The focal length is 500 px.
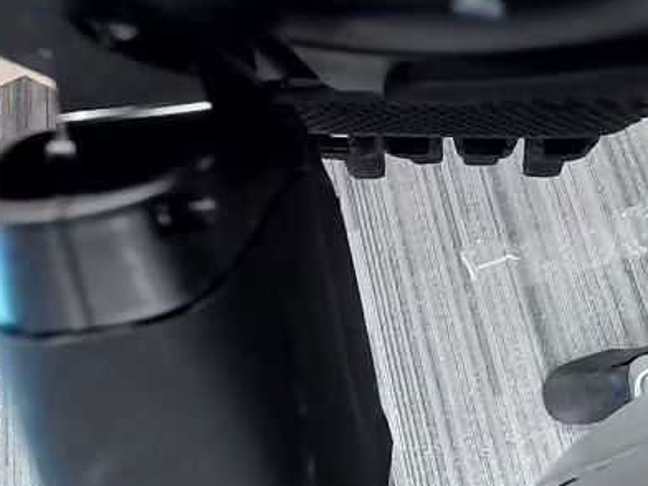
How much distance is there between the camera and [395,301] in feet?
1.99

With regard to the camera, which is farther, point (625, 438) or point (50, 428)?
point (625, 438)

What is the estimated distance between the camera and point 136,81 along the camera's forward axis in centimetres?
5.8

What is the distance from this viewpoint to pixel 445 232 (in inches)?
23.54

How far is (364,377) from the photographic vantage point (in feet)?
0.27

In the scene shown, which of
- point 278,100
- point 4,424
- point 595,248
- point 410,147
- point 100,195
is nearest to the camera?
point 100,195

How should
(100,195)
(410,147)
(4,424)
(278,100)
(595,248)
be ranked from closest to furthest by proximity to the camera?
(100,195) → (278,100) → (410,147) → (595,248) → (4,424)

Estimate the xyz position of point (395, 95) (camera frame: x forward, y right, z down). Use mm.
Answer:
(70, 10, -21)

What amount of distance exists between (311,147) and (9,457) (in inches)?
36.47

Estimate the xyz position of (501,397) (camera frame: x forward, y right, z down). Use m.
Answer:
(0.531, 0.197, 0.174)

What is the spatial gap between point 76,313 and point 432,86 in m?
0.05

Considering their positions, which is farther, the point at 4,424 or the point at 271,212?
the point at 4,424

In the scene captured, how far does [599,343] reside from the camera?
0.50 metres

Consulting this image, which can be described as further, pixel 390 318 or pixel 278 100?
pixel 390 318

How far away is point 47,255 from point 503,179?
58.7cm

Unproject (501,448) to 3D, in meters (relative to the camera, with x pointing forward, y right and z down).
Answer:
(0.520, 0.194, 0.227)

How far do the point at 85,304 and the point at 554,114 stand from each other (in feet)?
0.24

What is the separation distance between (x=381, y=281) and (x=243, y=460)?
574mm

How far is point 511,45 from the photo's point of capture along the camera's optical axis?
6.1 cm

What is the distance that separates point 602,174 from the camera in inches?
20.93

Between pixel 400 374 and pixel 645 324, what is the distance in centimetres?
27.9

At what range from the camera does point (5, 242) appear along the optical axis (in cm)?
5.0

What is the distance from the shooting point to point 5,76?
3.111ft
